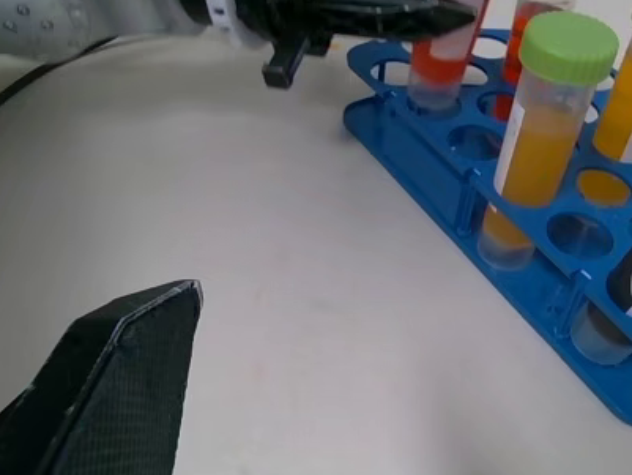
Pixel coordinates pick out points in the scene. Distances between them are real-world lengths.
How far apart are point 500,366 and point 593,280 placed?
5.3 centimetres

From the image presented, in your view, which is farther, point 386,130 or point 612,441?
point 386,130

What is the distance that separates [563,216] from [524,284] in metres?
0.04

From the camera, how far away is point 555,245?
25.7 cm

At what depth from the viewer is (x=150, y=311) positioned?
8.3 centimetres

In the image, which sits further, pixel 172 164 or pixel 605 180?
pixel 172 164

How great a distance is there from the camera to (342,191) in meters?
0.33

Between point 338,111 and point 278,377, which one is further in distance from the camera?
point 338,111

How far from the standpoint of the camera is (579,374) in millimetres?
254

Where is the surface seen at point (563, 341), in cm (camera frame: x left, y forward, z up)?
(-10.7, 25.9, -4.5)

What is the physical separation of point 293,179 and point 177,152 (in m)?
0.07

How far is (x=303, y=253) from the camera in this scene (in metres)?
0.30

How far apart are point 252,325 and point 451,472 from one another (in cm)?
10.2

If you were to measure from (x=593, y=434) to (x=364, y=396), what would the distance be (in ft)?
0.30

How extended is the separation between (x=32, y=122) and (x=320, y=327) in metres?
0.22

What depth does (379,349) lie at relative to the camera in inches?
10.37

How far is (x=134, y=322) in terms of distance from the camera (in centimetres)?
7.8

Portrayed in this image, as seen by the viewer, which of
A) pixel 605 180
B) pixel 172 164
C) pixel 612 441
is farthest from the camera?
pixel 172 164

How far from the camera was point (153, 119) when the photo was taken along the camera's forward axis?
37.2 centimetres

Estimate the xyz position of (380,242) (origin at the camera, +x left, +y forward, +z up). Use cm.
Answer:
(-3.3, 30.8, -0.2)

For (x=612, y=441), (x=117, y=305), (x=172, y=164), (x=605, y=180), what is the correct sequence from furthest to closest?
(x=172, y=164) → (x=605, y=180) → (x=612, y=441) → (x=117, y=305)

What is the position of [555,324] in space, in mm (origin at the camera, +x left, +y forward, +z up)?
(-104, 261, -37)

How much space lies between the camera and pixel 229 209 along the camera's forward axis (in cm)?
32.2
